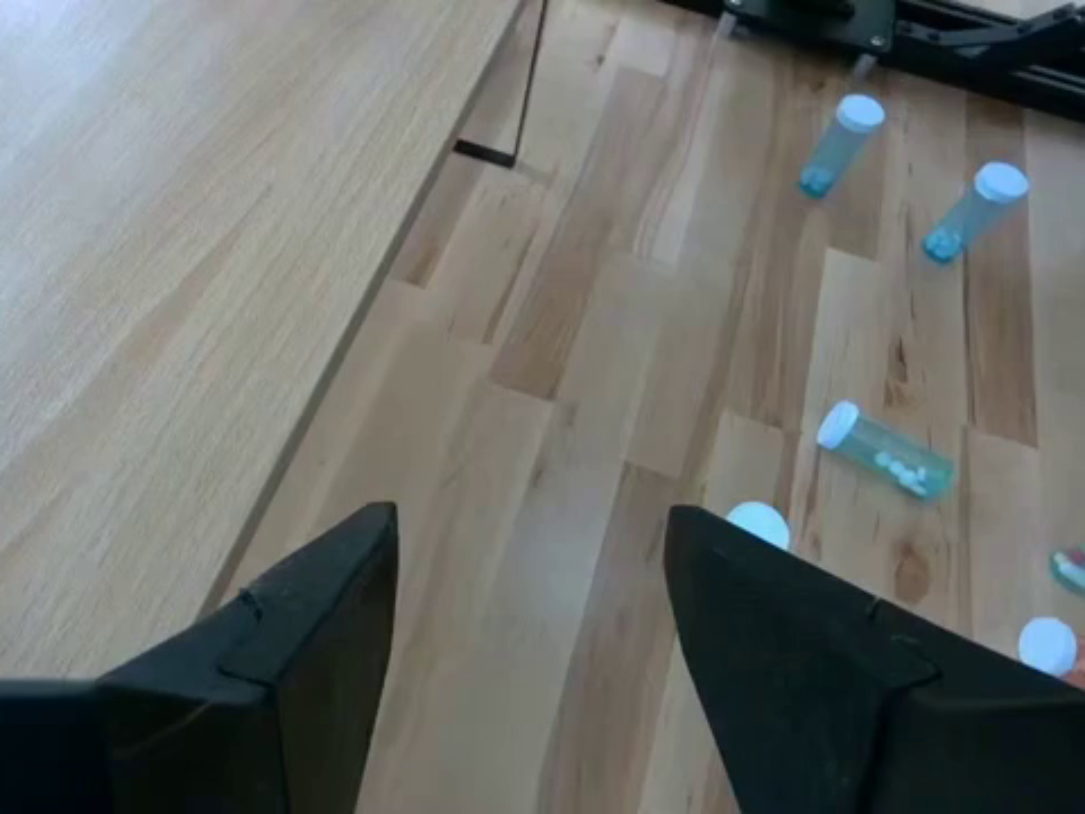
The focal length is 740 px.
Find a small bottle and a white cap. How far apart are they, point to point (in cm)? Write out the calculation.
Small bottle: pixel (853, 437), depth ≈ 38.0 cm
White cap: pixel (1049, 641), depth ≈ 33.9 cm
Offset in the image plane ≈ 11.8 cm
Depth offset = 38.0 − 33.9 = 4.1 cm
Total distance = √(offset in the image plane² + depth offset²) = √(11.8² + 4.1²) = 12.5 cm
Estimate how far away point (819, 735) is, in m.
0.069
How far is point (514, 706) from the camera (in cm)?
32.3
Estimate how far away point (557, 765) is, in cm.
31.3
